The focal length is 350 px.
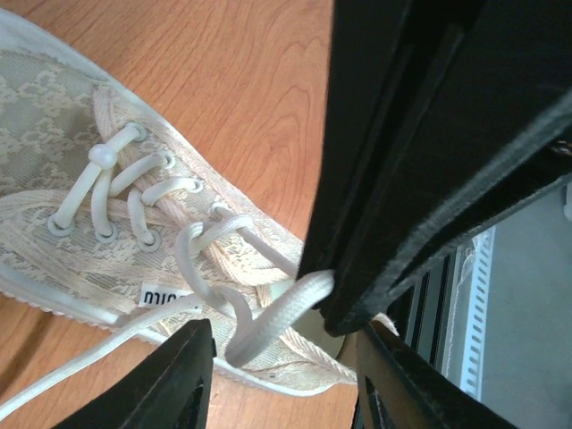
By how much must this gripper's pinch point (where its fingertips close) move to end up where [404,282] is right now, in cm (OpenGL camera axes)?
(2.4, 2.1, 2.4)

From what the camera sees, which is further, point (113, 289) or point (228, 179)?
point (228, 179)

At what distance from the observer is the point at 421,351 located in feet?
1.014

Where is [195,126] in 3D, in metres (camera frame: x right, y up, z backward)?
(-0.055, 0.057, -0.221)

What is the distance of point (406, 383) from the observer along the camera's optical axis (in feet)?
0.200

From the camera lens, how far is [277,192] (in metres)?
0.249

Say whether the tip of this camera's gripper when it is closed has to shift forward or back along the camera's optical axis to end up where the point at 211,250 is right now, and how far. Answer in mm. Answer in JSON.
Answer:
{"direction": "forward", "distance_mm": 43}

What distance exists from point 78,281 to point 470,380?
0.364m

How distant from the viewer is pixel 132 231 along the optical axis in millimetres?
139

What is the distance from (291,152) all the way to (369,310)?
7.99 inches

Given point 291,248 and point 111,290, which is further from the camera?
point 291,248

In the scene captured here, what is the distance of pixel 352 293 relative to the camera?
6.8 cm

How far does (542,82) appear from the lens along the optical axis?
0.136ft

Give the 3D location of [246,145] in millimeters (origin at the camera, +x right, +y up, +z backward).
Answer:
(-25, 49, -241)

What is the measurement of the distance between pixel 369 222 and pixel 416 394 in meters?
0.030

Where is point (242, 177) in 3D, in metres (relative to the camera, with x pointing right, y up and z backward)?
(-0.027, 0.026, -0.234)

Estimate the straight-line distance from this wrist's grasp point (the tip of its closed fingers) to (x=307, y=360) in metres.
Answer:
0.078

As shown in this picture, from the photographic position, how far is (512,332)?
1.340 ft

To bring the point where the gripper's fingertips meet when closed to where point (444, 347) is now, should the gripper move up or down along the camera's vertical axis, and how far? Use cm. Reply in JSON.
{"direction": "down", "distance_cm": 8.9}

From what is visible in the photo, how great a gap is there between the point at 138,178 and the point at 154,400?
104 mm

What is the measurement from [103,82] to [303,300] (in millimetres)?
136

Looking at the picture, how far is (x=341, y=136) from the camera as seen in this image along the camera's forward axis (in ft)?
0.210

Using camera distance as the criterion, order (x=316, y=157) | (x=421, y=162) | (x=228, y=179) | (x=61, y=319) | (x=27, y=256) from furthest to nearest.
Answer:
(x=316, y=157) > (x=228, y=179) > (x=61, y=319) > (x=27, y=256) > (x=421, y=162)

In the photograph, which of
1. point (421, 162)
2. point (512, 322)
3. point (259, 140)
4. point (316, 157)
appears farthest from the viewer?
point (512, 322)

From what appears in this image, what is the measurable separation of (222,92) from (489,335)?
36.8cm

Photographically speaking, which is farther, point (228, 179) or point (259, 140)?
point (259, 140)

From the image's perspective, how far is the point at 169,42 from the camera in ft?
0.724
